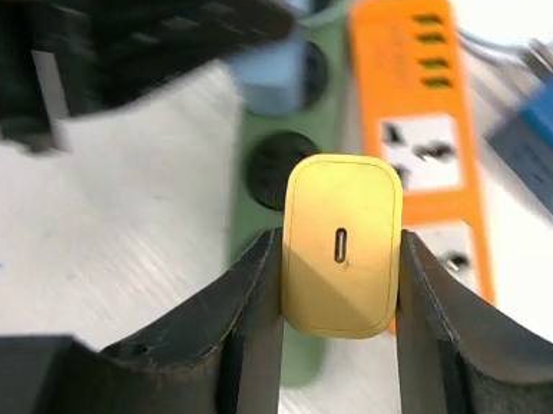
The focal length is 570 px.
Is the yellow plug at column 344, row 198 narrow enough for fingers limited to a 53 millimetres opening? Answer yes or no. Yes
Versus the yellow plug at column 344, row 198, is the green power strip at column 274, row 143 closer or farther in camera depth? Farther
